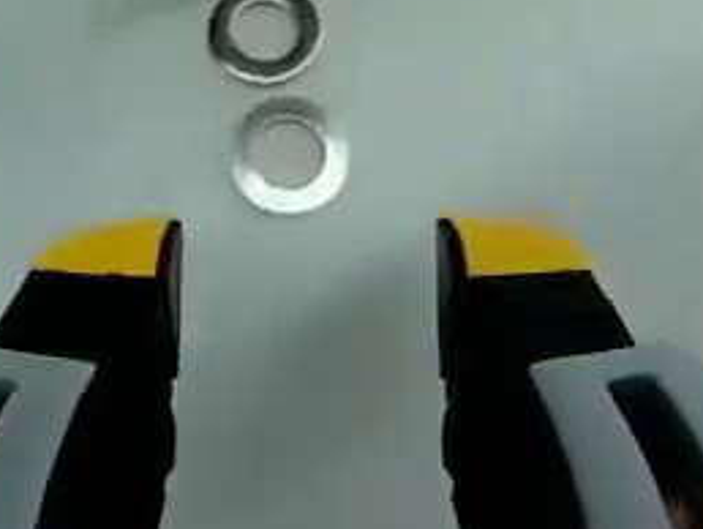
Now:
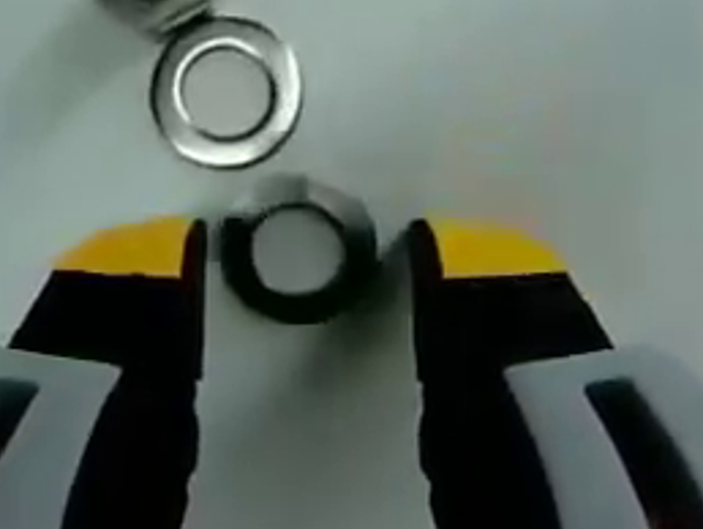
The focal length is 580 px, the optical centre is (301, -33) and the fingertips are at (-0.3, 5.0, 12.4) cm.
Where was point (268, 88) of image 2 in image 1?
[298, 38]
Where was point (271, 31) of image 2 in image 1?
[309, 1]
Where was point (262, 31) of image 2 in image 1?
[305, 2]
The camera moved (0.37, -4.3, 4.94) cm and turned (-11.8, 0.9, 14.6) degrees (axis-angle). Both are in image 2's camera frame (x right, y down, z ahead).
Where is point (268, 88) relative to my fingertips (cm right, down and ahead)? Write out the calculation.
In image 1: (298, 38)
Lens distortion: small
Corrected for the turn = (298, 38) rotated by (11.8, -0.9, -14.6) degrees = (292, -81)
Shift in y = -81 - 88 = -169 px
Pixels from centre = -81 - (-33) = -48 px
Depth = (focal length * move down - pixels from centre * move ahead) / shift = (580 * (-4.3) - (-48) * 4.94) / (-169) = (-2494 - (-237.12)) / (-169) = -2256.88 / (-169) = 13.4 cm
Right of the camera = (x - centre x) * depth / focal length = (268 - 301) * 13.4 / 580 = -0.8 cm
Down from the camera = (y - centre y) * depth / focal length = (88 - (-33)) * 13.4 / 580 = 2.8 cm
From the fingertips = (right, down, depth) - fingertips = (-0.8, 2.8, 13.4) - (-0.3, 5.0, 12.4) = (-0.5, -2.2, 1.0) cm
Is that point where the fingertips would close? no
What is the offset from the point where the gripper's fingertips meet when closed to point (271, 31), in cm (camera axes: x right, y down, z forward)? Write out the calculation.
In image 1: (309, 1)
Lens distortion: small
Corrected for the turn = (309, 1) rotated by (11.8, -0.9, -14.6) degrees = (293, -120)
Shift in y = -120 - 31 = -151 px
Pixels from centre = -120 - (-33) = -87 px
Depth = (focal length * move down - pixels from centre * move ahead) / shift = (580 * (-4.3) - (-87) * 4.94) / (-151) = (-2494 - (-429.78)) / (-151) = -2064.22 / (-151) = 13.7 cm
Right of the camera = (x - centre x) * depth / focal length = (271 - 301) * 13.7 / 580 = -0.7 cm
Down from the camera = (y - centre y) * depth / focal length = (31 - (-33)) * 13.7 / 580 = 1.5 cm
From the fingertips = (right, down, depth) - fingertips = (-0.7, 1.5, 13.7) - (-0.3, 5.0, 12.4) = (-0.4, -3.5, 1.3) cm
Is that point where the fingertips would close? no
